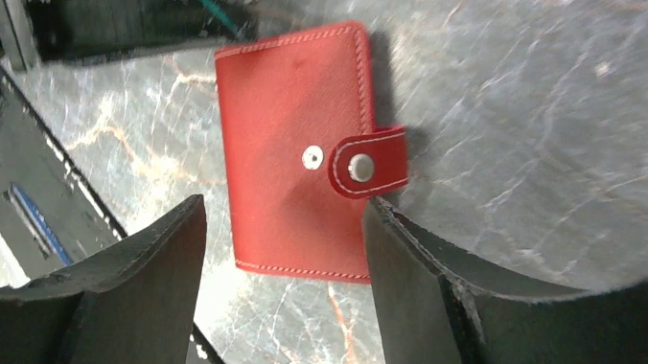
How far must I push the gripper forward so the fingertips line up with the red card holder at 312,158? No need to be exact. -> 3 centimetres.
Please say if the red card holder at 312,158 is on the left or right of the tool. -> Right.
